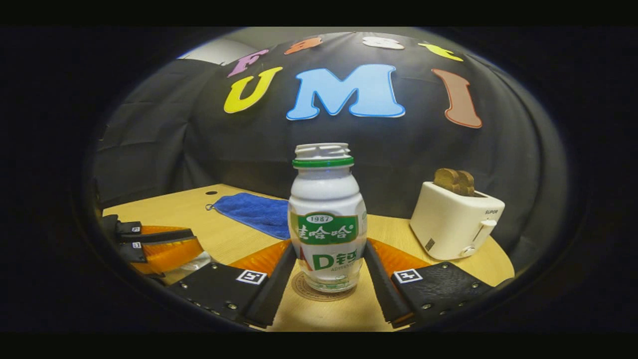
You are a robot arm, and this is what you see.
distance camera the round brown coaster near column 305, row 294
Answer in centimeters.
It's 15.0 cm away.
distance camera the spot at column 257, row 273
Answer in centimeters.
It's 7.1 cm away.
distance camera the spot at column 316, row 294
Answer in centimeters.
It's 15.1 cm away.
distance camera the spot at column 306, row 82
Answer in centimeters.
It's 38.0 cm away.
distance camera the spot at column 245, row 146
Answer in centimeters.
It's 55.9 cm away.
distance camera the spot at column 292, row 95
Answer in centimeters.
It's 41.5 cm away.
